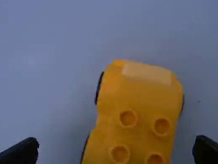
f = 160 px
Distance of the surface at column 16, row 151 from the lens? No need to be exact. -> 3 inches
Say the depth of the surface at column 83, row 63. No need to be exact. -> 6 inches
how far away is the surface at column 8, row 59 from the camera in this shot
No need to be exact. -> 6 inches
depth from camera for the surface at column 26, row 38
No need to be exact. -> 6 inches
Work out how far the surface at column 1, row 128 is from the camera's viewpoint. No need to be exact. -> 6 inches
So how far away from us is the surface at column 54, row 8 in this picture? No need to be exact. -> 6 inches
